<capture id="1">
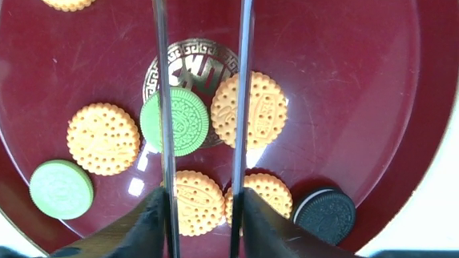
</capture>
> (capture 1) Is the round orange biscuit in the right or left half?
Left
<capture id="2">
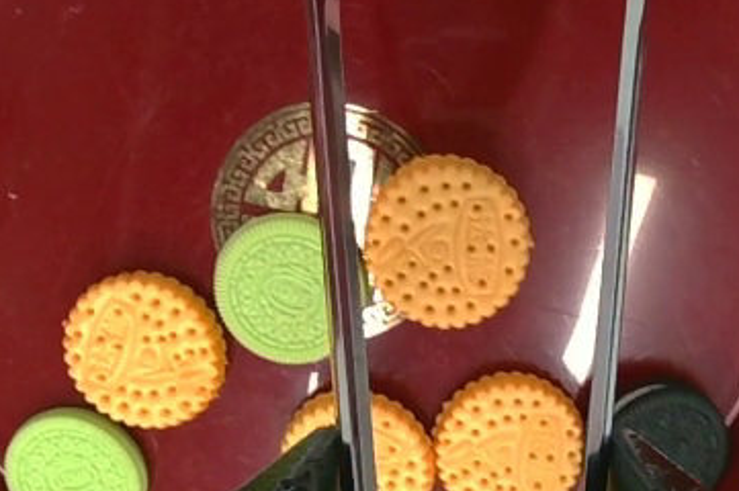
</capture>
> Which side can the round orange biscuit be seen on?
Left
